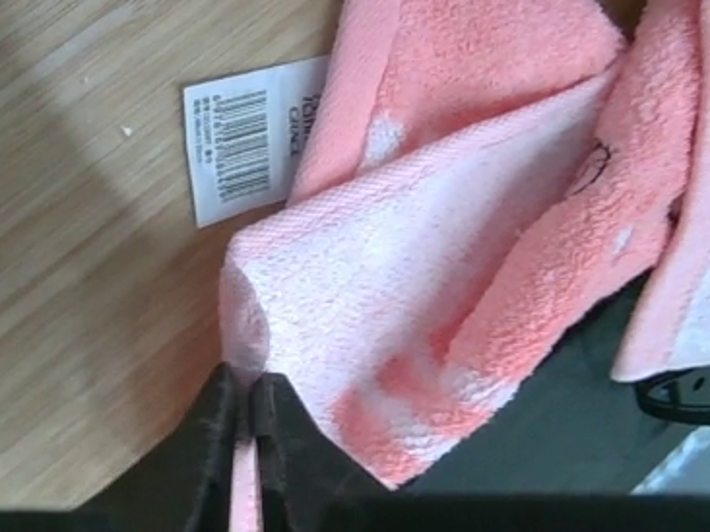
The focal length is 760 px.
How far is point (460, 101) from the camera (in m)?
0.179
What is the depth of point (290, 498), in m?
0.083
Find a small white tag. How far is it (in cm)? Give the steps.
Location: (249, 119)
Edge pixels: (247, 74), (275, 203)
Apparent size = sqrt((275 - 247)^2 + (203 - 74)^2) = 132 px
Actual size: about 3.0 cm
Depth = focal length * actual size / apparent size = 760 * 3.0 / 132 = 17.3 cm
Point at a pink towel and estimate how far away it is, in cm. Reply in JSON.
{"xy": [482, 191], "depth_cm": 18.8}
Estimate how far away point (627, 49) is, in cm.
18.7
